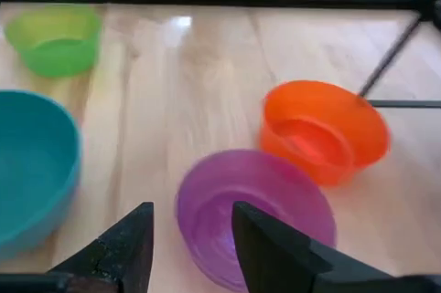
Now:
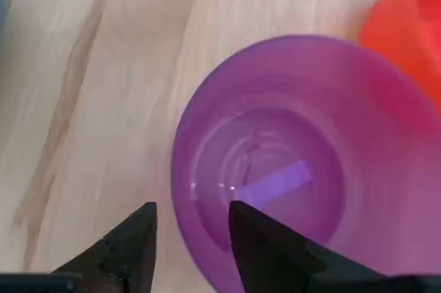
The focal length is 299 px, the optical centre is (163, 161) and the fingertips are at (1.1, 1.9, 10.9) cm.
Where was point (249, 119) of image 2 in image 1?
[214, 199]
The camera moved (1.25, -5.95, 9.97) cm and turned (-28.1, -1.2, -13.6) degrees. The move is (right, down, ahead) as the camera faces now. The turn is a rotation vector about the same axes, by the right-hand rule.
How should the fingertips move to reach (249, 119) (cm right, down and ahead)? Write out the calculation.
In image 1: (214, 199)
Lens distortion: small
With the camera's turn undone = (214, 199) rotated by (28.1, 1.2, 13.6) degrees = (231, 61)
Parallax in y = 61 - 119 = -58 px
Pixels from centre = 61 - 161 = -100 px
Depth = (focal length * move down - pixels from centre * move ahead) / parallax = (299 * (-5.95) - (-100) * 9.97) / (-58) = (-1779.05 - (-997)) / (-58) = -782.05 / (-58) = 13.5 cm
Right of the camera = (x - centre x) * depth / focal length = (249 - 163) * 13.5 / 299 = 3.9 cm
Down from the camera = (y - centre y) * depth / focal length = (119 - 161) * 13.5 / 299 = -1.9 cm
From the fingertips = (right, down, depth) - fingertips = (3.9, -1.9, 13.5) - (1.1, 1.9, 10.9) = (2.8, -3.8, 2.6) cm
Between the fingers? no
